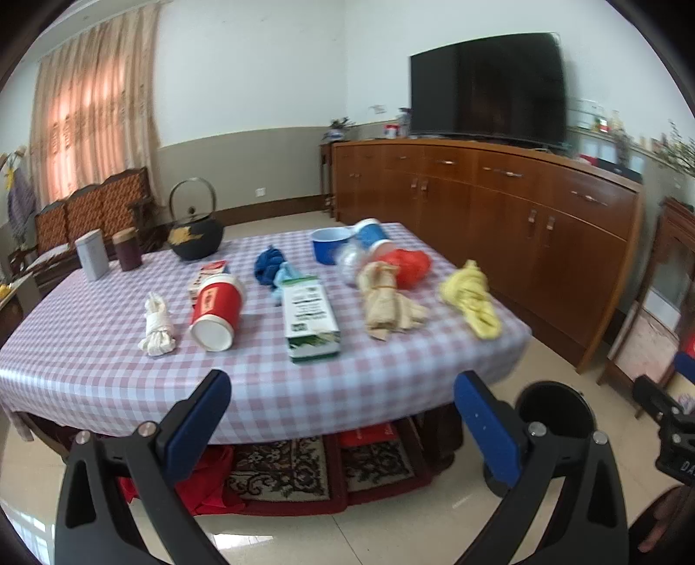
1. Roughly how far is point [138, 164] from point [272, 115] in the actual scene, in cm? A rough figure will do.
About 146 centimeters
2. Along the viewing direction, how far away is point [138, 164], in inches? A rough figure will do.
About 71 inches
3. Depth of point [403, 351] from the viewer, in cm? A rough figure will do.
About 28 centimeters
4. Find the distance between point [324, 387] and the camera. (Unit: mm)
About 259 millimeters
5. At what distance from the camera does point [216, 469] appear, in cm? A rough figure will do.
About 43 centimeters
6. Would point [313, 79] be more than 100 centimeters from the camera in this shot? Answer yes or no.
Yes
